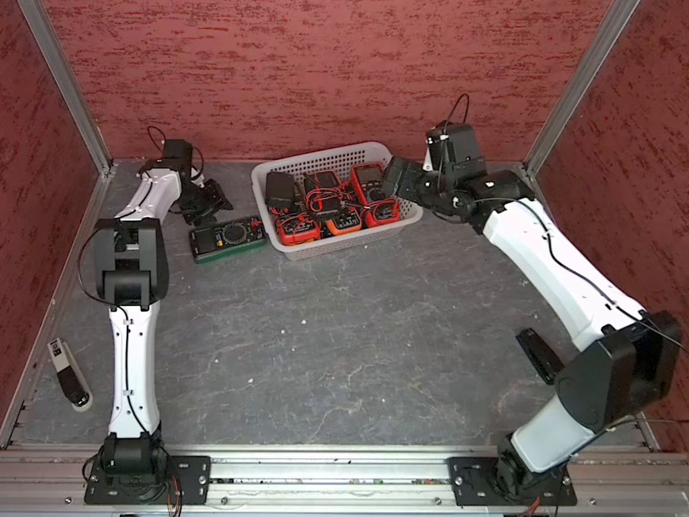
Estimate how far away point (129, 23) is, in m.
0.958
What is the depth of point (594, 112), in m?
1.027
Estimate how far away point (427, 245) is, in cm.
106.9
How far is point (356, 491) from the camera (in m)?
0.750
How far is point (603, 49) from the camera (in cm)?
98.5
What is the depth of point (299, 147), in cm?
123.3
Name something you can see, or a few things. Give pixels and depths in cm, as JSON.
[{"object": "black small device", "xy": [278, 189], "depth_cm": 106.1}, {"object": "red clamp meter", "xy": [381, 205], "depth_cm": 101.7}, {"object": "small black multimeter", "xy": [324, 192], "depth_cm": 96.9}, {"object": "grey white handheld device", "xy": [78, 394], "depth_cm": 79.7}, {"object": "aluminium front rail", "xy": [238, 477], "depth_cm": 76.9}]
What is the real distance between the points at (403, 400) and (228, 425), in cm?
32.8
